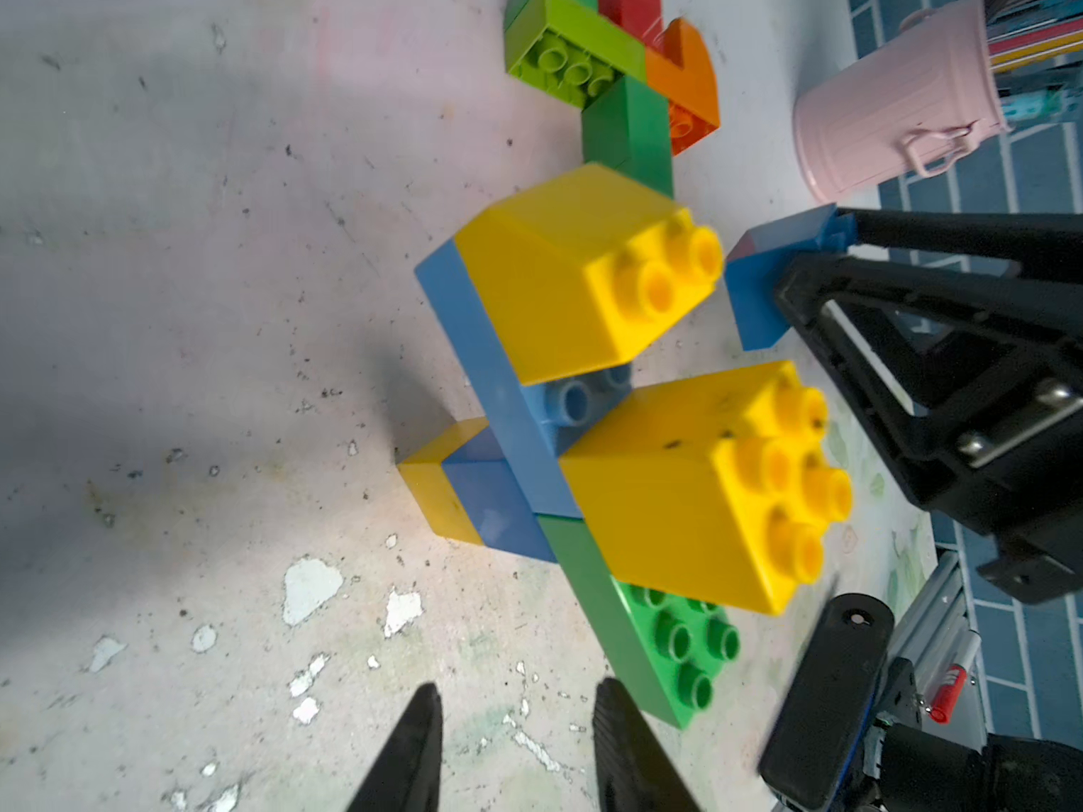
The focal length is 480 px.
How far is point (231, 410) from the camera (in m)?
0.154
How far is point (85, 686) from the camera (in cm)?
13.0
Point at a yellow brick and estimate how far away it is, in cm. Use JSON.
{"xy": [589, 260], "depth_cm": 7.3}
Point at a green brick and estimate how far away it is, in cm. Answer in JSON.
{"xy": [569, 51], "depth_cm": 22.4}
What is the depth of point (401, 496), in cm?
18.4
